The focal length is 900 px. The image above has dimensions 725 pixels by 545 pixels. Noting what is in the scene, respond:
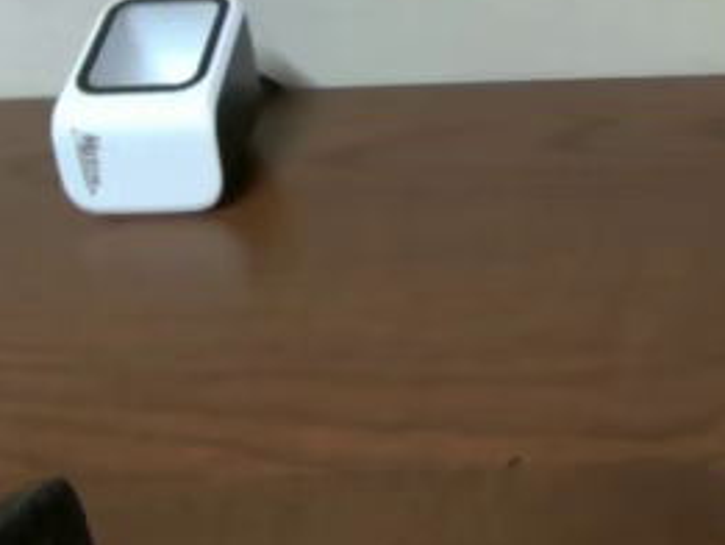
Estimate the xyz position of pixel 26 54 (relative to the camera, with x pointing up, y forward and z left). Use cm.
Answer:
(14.8, 64.2, 22.1)

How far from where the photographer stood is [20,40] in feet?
2.086

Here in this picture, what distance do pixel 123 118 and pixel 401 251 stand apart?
0.501 ft

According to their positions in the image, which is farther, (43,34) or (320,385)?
(43,34)

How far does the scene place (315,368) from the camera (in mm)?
390

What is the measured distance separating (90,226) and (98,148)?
0.053 metres

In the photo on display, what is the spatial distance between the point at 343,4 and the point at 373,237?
0.190 meters

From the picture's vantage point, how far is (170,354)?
413 mm

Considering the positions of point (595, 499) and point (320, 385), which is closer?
point (595, 499)

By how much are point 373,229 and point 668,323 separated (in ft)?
0.542

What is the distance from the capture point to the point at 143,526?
0.335 meters

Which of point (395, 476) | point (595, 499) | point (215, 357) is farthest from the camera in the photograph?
point (215, 357)

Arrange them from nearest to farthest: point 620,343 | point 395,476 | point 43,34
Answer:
point 395,476 < point 620,343 < point 43,34

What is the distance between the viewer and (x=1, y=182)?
0.573 m

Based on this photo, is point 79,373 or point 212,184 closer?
point 79,373

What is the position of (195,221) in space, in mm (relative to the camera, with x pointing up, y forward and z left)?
(28, 504, 86)

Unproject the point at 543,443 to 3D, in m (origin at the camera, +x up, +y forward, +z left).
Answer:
(-0.063, 0.332, -0.067)

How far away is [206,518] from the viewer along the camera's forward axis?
0.333 m

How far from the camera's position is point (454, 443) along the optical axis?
340 mm

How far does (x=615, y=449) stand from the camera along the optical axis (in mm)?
324

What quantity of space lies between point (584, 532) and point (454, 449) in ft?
0.199

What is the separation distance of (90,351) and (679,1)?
0.391 metres

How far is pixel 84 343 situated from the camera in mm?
429
